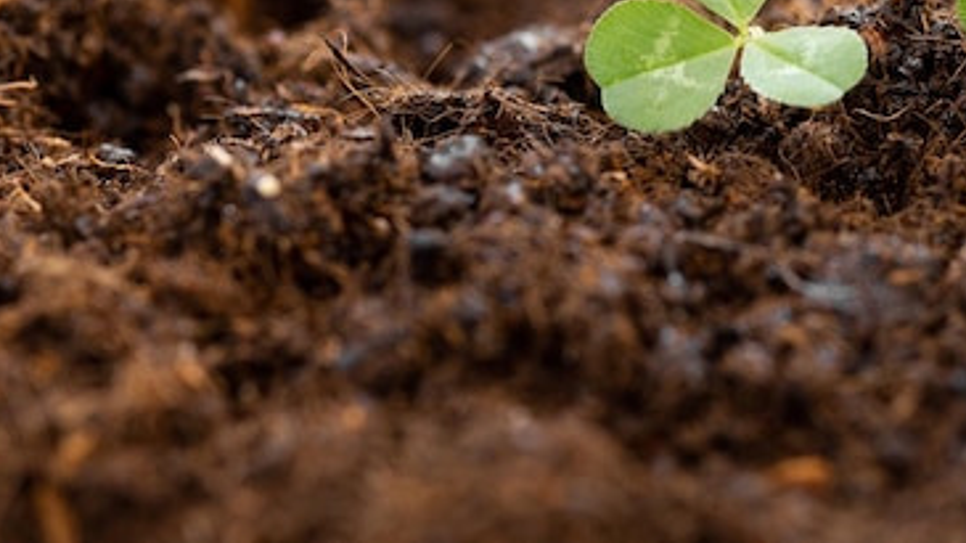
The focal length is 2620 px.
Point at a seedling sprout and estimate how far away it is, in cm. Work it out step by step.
Position in the image: (697, 49)
Endpoints: (588, 38), (861, 38)
Size in the image = 861 - 588 = 273 px
True size ≈ 2.0 cm
Distance from the camera = focal length · true size / size in the image = 2620 · 2.0 / 273 = 19.2 cm
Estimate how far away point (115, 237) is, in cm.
19.0
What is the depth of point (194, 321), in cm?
18.1
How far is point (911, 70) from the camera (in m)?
0.200
